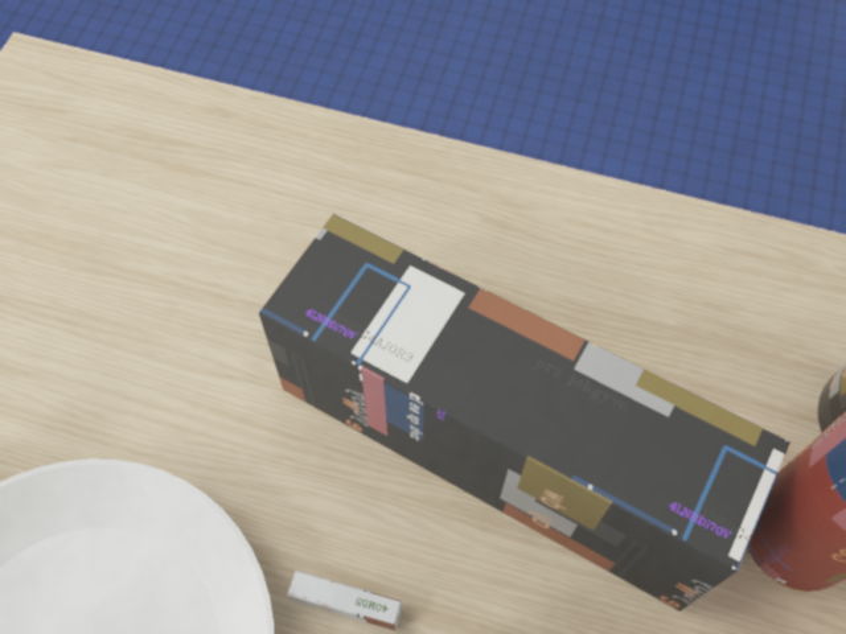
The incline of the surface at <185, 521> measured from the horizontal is 42 deg.
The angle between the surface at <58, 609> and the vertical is 90 deg.
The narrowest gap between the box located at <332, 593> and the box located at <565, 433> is 6.2 cm.
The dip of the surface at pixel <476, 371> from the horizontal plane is 0 deg.
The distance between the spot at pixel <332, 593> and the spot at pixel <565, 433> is 13.0 cm.
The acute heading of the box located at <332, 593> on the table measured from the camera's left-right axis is 15 deg.
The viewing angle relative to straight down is 28 deg.
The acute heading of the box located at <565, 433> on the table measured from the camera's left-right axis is 30 deg.
